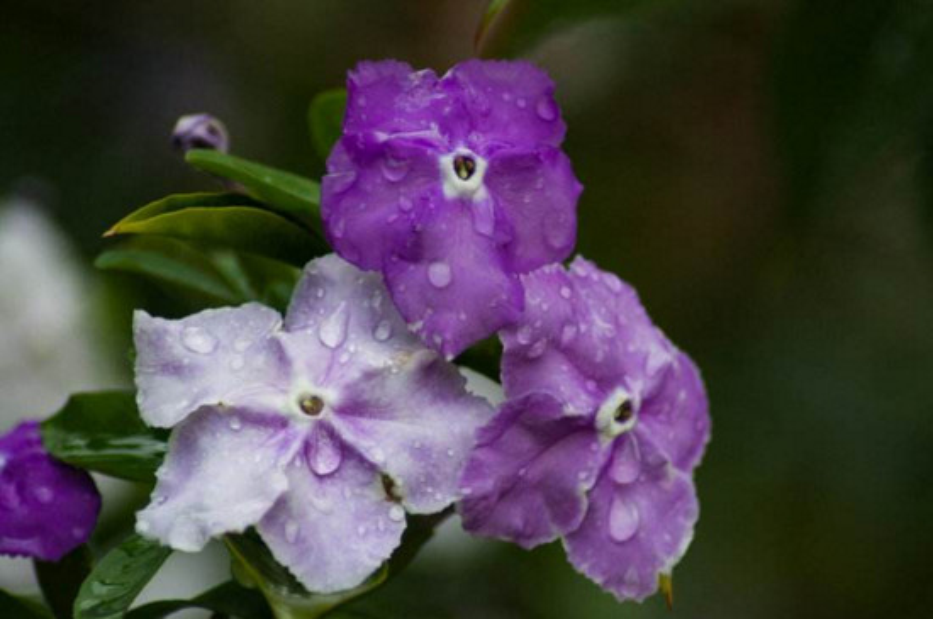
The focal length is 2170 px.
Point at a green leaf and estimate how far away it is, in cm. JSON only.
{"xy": [231, 231], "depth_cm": 24.8}
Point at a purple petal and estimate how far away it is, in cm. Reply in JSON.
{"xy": [635, 523], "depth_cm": 24.5}
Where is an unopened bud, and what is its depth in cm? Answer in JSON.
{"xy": [199, 133], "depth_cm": 26.6}
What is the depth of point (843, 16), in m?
0.306
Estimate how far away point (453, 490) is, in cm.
23.1
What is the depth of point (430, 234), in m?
0.232
